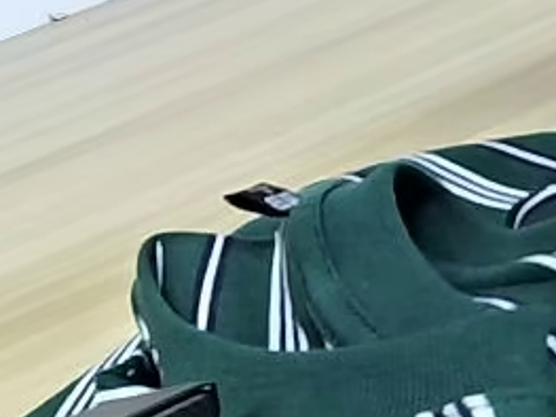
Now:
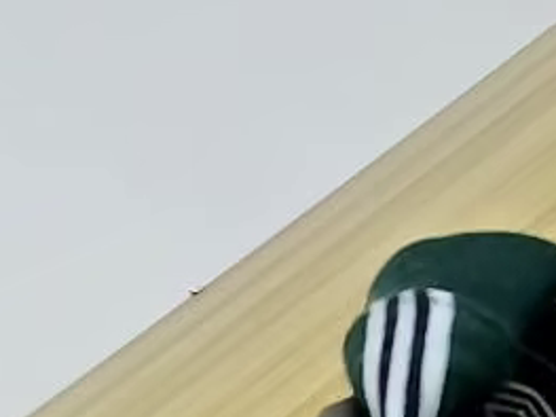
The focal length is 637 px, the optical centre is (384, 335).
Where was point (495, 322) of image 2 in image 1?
on the gripper
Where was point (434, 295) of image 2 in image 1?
moved
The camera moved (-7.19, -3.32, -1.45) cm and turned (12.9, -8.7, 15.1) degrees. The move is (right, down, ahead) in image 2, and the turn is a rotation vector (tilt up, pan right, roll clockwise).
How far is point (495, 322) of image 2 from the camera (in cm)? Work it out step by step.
In image 1: it moves with the camera, so can't triangulate
Depth by eye ≈ 9.0 cm
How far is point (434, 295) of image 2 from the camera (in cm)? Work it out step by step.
In image 1: it moved, so can't triangulate
Depth by eye ≈ 8.5 cm
